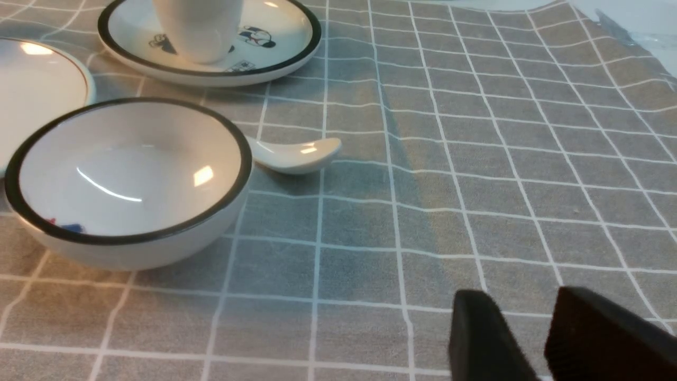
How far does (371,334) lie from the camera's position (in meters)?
0.25

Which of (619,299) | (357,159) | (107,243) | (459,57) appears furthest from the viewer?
(459,57)

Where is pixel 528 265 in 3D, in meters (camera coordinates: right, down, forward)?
(0.111, 0.041, 0.297)

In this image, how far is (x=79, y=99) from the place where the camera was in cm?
34.3

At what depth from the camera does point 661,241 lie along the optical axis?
1.075ft

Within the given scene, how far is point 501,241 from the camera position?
309 millimetres

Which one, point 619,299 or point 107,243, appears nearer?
point 107,243

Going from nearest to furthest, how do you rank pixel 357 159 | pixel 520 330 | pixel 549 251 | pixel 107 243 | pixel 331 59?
pixel 107 243
pixel 520 330
pixel 549 251
pixel 357 159
pixel 331 59

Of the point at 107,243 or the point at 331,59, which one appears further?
the point at 331,59

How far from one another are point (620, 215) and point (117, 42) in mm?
415

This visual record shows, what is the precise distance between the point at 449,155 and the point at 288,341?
0.20m

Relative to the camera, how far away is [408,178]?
34.3cm

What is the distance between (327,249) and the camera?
0.29 meters

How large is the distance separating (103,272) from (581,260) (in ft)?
0.93

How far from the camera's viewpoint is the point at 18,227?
269 mm

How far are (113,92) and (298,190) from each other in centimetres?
17.4

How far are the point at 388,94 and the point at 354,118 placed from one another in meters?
0.05

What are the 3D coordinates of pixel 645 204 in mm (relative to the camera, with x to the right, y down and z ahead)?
(218, 4, 353)

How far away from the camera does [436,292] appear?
0.27 meters

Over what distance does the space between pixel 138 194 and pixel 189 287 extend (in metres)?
0.06

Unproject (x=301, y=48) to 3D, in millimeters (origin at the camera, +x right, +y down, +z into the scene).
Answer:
(-42, -136, 435)

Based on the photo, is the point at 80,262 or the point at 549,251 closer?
the point at 80,262

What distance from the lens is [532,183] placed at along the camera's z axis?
0.35 metres
